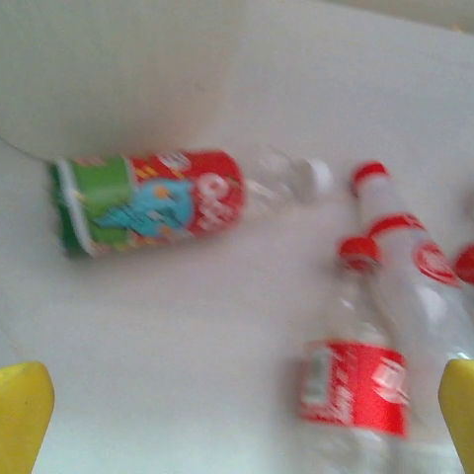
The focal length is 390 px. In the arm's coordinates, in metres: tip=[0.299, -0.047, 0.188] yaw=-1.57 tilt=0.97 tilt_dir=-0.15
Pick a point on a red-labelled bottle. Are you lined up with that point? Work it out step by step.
Red-labelled bottle: pixel (356, 380)
Where the gripper would land if lowered vertically: (186, 422)
Offset right in the image ≈ 0.090 m
Offset up in the image ≈ 0.019 m
Image right, in the arm's axes = (cos(yaw), sin(yaw)) = (cos(-1.57), sin(-1.57)) = (0.001, -1.000)
Image up, in the arm's axes = (-sin(yaw), cos(yaw)) = (1.000, 0.001)
Move = offset right · image right + offset up · image up = 0.090 · (0.001, -1.000) + 0.019 · (1.000, 0.001) = (0.019, -0.090) m
Target = tip + move = (0.299, -0.047) + (0.019, -0.090) = (0.318, -0.137) m
Distance to move = √(0.019² + (-0.090)²) = 0.092 m
Lined up (within 0.02 m)? 0.092 ≥ 0.02, so no
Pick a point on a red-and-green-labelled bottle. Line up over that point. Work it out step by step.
Red-and-green-labelled bottle: pixel (154, 197)
Where the gripper would land if lowered vertically: (186, 422)
Offset right in the image ≈ -0.032 m
Offset up in the image ≈ 0.121 m
Image right, in the arm's axes = (cos(yaw), sin(yaw)) = (cos(-1.57), sin(-1.57)) = (0.001, -1.000)
Image up, in the arm's axes = (-sin(yaw), cos(yaw)) = (1.000, 0.001)
Move = offset right · image right + offset up · image up = -0.032 · (0.001, -1.000) + 0.121 · (1.000, 0.001) = (0.121, 0.032) m
Target = tip + move = (0.299, -0.047) + (0.121, 0.032) = (0.420, -0.015) m
Distance to move = √(0.121² + 0.032²) = 0.125 m
Lined up already (within 0.02 m)? 0.125 ≥ 0.02, so no
